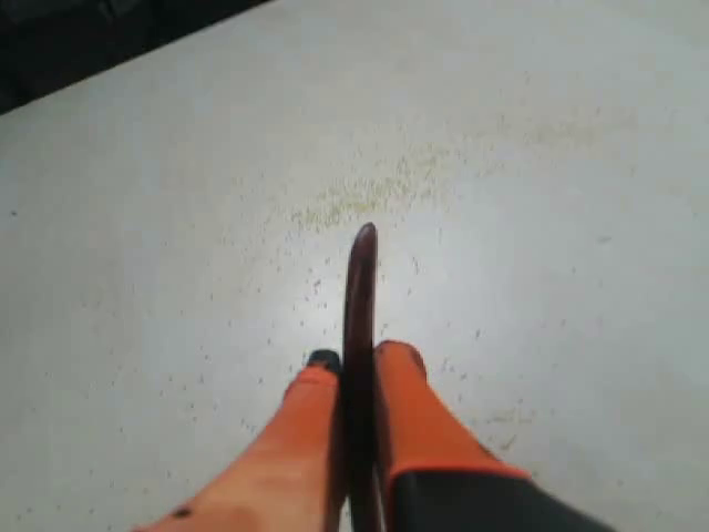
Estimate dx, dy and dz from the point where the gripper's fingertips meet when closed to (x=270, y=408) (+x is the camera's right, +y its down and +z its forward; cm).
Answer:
(-4.2, 4.8, 14.8)

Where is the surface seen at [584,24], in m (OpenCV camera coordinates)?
(0.187, -0.175, 0.445)

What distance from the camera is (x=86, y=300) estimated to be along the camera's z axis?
359 millimetres

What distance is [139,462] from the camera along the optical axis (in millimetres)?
266

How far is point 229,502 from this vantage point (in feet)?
0.21

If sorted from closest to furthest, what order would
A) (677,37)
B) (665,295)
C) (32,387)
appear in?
(665,295), (32,387), (677,37)

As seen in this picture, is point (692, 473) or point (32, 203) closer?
point (692, 473)

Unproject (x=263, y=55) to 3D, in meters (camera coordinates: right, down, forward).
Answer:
(-0.090, -0.188, 0.553)

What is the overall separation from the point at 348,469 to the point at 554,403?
0.19 m

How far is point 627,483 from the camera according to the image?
206 millimetres

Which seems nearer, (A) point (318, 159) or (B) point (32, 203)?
(A) point (318, 159)

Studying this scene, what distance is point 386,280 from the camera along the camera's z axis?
30.7 centimetres

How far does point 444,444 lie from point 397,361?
0.03 m

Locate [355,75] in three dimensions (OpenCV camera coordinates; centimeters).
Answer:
(0.2, -14.6, 48.0)

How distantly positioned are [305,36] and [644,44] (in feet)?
1.03

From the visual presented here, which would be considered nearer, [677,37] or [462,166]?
[462,166]

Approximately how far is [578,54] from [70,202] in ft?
1.37

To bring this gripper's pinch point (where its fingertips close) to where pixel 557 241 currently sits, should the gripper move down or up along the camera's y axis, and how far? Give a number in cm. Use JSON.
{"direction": "up", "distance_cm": 3.4}

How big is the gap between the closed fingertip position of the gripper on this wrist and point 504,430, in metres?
0.14

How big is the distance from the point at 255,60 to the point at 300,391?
1.664 feet

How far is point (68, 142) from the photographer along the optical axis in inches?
20.63

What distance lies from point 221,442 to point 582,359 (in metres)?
0.17

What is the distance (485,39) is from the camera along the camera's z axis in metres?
0.47

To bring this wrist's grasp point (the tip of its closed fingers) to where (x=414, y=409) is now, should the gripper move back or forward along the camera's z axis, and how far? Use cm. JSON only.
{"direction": "back", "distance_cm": 3.1}

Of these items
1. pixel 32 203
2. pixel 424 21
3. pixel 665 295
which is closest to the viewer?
pixel 665 295

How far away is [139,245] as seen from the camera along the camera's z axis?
38.6 cm

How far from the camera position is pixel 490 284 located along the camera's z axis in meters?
0.29
